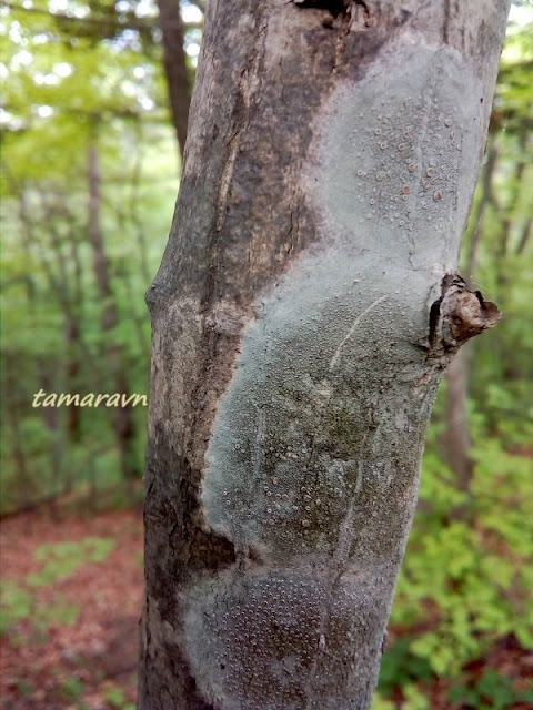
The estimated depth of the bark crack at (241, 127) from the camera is 19.7cm.
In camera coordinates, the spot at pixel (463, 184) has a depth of 19.9cm.
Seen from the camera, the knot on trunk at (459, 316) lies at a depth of 19.6cm.
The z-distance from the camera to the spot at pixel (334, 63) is 19.5cm.
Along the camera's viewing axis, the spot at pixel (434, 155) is 19.6cm out.
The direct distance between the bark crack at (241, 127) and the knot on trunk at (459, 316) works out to 7.5cm.
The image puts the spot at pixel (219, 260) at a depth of 19.9cm.
